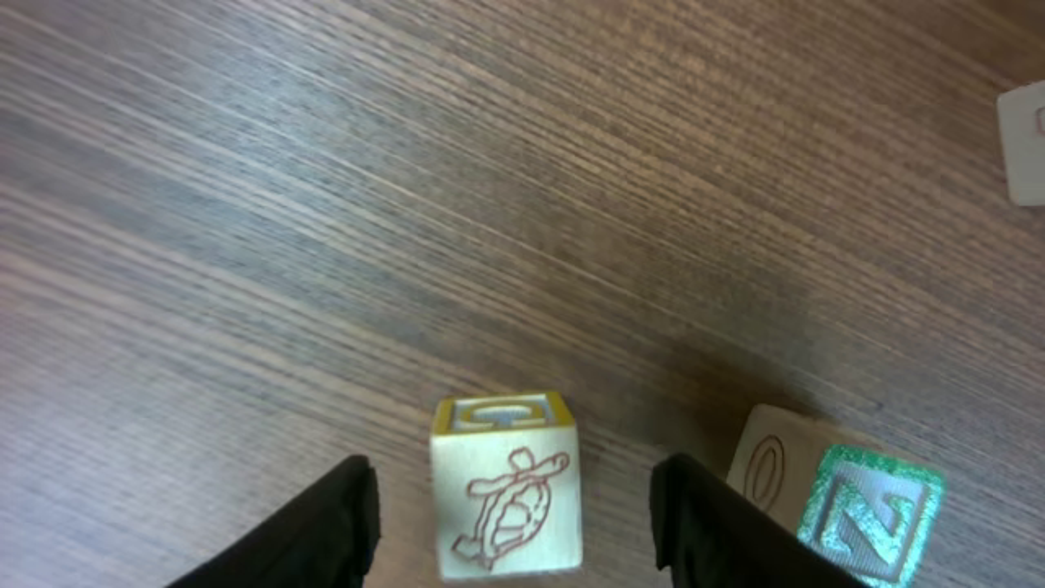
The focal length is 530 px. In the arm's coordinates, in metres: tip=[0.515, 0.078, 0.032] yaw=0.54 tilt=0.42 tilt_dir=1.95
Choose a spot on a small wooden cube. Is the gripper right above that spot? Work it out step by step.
Small wooden cube: pixel (506, 458)
Spot straight below the gripper: (514, 457)
Gap right in the image ~ -0.001 m
Gap up in the image ~ 0.000 m
Image right, in the arm's axes = (cos(yaw), sin(yaw)) = (cos(0.54), sin(0.54)) = (0.858, 0.514)
Image up, in the arm's axes = (-sin(yaw), cos(yaw)) = (-0.514, 0.858)
Move = gap right * image right + gap up * image up = -0.001 * (0.858, 0.514) + 0.000 * (-0.514, 0.858) = (-0.001, -0.001) m
Goal = tip + move = (0.515, 0.078) + (-0.001, -0.001) = (0.514, 0.077) m
Length of the move = sqrt((-0.001)**2 + (-0.001)**2) = 0.001 m
Lined up (within 0.02 m)? 0.001 < 0.02, so yes
